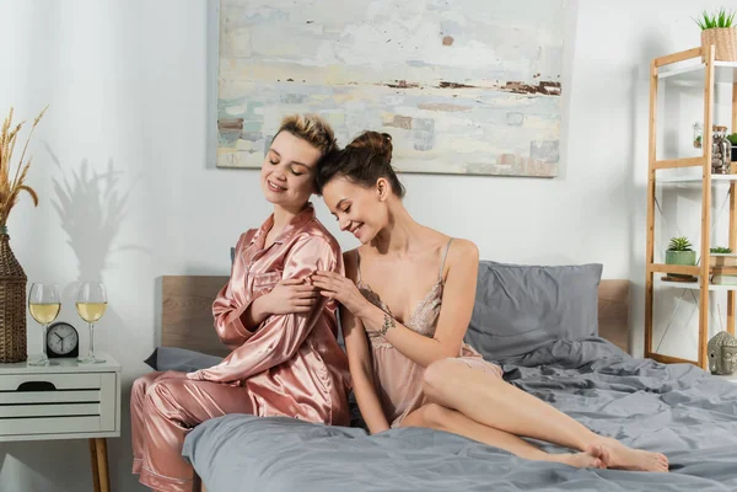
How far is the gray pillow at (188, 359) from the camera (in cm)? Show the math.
Opposite edges: (147, 357), (220, 362)
Physical span ≈ 22.9 cm
Span in the image = √((220 - 147)² + (362 - 357)²) = 73 px
Focal length ≈ 880 px
Depth = focal length · physical span / span in the image = 880 · 22.9 / 73 = 276.1 cm
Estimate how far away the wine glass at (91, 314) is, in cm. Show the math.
Opposite edges: (91, 281), (91, 362)
Physical span ≈ 24.5 cm
Span in the image = 362 - 281 = 81 px
Depth = focal length · physical span / span in the image = 880 · 24.5 / 81 = 266.2 cm
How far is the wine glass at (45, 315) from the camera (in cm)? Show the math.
Opposite edges: (43, 283), (43, 365)
Physical span ≈ 24.3 cm
Span in the image = 365 - 283 = 82 px
Depth = focal length · physical span / span in the image = 880 · 24.3 / 82 = 260.8 cm
